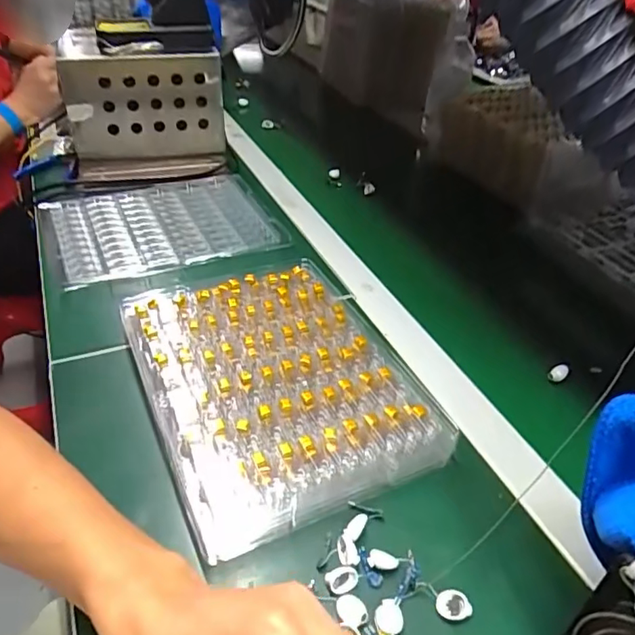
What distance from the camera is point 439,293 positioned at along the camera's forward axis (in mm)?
870

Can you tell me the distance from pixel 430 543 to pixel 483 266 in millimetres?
553

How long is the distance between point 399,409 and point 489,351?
49.2cm

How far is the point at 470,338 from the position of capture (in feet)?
2.857

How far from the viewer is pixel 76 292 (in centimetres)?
55.6

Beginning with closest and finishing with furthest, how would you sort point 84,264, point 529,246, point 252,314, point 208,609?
point 208,609
point 252,314
point 84,264
point 529,246

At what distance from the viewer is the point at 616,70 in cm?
32.4

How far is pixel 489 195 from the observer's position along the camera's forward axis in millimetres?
782

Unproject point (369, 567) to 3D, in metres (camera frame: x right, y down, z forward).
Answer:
(0.032, 0.157, 0.341)

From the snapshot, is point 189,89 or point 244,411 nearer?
point 244,411

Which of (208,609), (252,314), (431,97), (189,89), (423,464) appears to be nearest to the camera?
(208,609)

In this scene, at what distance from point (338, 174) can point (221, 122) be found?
0.632 ft

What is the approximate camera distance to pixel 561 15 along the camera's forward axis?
1.066ft

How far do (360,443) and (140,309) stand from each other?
240 millimetres

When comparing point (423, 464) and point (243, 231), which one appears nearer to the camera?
point (423, 464)

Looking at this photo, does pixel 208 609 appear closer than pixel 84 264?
Yes

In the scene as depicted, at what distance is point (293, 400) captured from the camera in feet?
1.378

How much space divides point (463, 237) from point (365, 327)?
39.0 centimetres

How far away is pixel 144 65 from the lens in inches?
27.98

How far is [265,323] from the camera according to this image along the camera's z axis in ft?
1.631

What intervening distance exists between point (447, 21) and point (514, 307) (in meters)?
0.659

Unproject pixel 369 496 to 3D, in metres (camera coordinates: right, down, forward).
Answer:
(0.036, 0.124, 0.378)

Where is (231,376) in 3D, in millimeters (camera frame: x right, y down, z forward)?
(-69, 47, 434)
